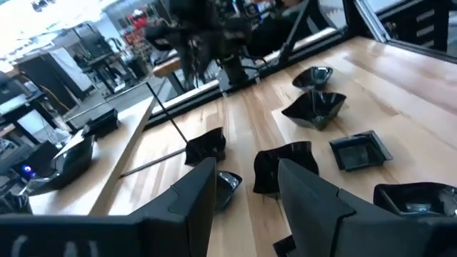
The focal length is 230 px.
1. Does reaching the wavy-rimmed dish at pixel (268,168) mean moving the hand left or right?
Right.
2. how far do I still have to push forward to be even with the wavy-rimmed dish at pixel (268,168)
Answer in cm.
22.9 cm.
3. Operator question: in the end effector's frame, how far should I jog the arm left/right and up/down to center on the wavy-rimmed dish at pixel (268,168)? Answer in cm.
4.9 cm to the right, 12.6 cm down.
